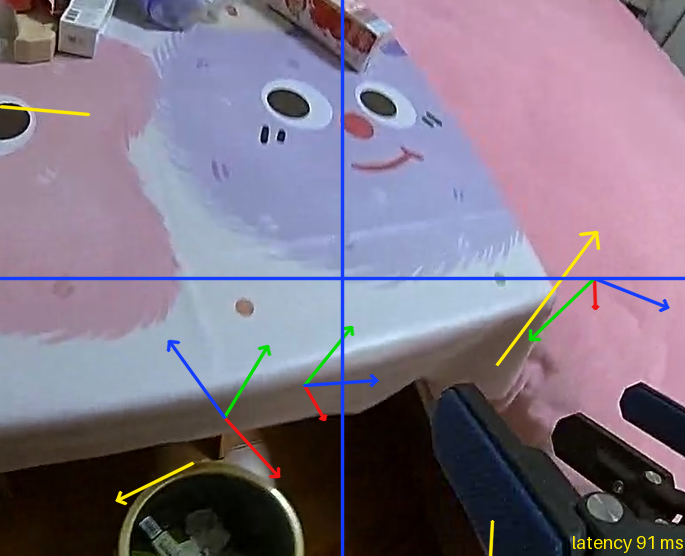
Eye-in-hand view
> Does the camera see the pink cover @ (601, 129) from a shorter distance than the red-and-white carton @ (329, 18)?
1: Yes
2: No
2: No
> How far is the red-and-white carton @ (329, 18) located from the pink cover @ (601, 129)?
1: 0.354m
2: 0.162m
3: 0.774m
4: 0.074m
3: 0.774m
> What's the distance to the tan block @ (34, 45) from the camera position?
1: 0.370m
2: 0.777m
1: 0.370m
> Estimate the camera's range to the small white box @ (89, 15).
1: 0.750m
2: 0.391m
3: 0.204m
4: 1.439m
2: 0.391m
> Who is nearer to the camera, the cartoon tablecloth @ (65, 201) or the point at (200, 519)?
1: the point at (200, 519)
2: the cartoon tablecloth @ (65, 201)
2: the cartoon tablecloth @ (65, 201)
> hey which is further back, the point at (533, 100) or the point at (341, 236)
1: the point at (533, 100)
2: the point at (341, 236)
1: the point at (533, 100)
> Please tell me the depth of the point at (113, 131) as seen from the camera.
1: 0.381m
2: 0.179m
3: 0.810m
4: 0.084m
1: 0.381m
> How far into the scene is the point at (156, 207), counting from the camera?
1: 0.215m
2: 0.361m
2: 0.361m
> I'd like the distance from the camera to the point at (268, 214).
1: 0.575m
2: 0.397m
2: 0.397m
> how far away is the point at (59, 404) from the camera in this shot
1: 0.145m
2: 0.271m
2: 0.271m
